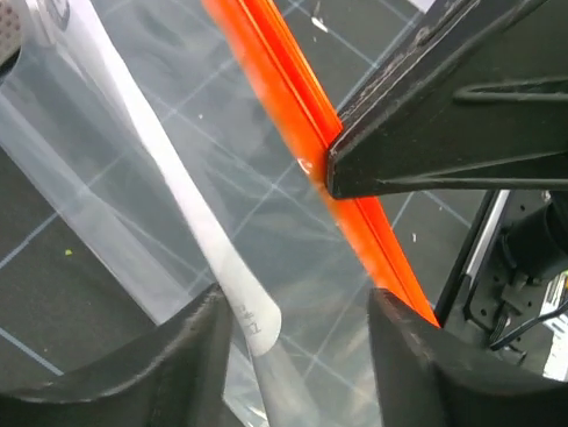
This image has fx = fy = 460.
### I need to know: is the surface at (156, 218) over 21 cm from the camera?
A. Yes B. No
A.

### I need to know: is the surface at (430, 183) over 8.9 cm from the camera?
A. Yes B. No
A.

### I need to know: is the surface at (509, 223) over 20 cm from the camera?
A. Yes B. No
A.

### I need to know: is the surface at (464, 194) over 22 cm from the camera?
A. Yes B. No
A.

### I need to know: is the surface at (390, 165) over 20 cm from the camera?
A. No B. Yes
A.

